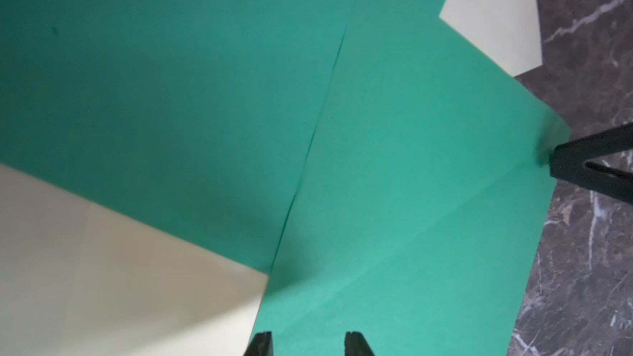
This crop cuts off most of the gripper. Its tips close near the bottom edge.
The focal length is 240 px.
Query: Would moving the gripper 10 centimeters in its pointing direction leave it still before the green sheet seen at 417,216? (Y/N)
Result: N
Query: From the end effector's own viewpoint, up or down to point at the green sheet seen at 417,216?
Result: up
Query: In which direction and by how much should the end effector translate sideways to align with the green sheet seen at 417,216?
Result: 6.3 centimeters to the right
